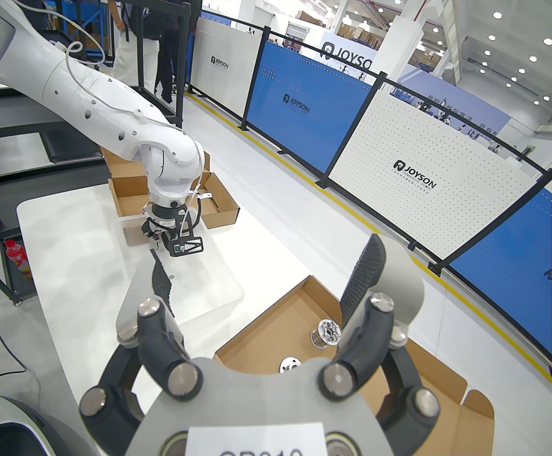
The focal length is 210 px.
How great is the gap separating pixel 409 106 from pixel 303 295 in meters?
1.752

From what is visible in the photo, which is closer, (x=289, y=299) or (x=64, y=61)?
(x=64, y=61)

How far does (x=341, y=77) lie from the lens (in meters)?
1.772

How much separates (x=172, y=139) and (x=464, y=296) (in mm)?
2357

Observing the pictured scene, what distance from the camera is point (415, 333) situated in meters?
1.282

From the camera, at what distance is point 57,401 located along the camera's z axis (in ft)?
2.200

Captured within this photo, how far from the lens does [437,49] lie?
3.462 metres

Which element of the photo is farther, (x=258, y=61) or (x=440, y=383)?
(x=258, y=61)

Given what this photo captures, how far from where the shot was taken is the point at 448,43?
2899 millimetres

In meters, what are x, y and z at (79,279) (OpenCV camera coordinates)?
(-0.406, 0.105, 0.436)

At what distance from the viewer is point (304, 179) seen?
2.275 meters

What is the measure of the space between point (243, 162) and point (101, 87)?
1968 millimetres

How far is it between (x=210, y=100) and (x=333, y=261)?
9.948 ft

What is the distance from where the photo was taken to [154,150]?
1.144 feet

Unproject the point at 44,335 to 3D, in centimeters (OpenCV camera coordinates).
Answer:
(-91.7, 42.6, 79.1)

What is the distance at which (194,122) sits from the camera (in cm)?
251.5

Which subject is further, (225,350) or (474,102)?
(474,102)

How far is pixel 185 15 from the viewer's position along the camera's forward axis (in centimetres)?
78.0

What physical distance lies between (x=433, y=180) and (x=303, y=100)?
1.399 meters

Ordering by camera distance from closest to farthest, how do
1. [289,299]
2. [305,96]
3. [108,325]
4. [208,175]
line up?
1. [108,325]
2. [289,299]
3. [208,175]
4. [305,96]

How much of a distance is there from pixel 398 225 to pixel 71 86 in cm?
214.3

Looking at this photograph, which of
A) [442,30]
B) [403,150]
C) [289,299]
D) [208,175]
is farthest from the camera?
[442,30]

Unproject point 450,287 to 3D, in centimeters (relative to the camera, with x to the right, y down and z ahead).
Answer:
(153.5, 48.2, 170.4)
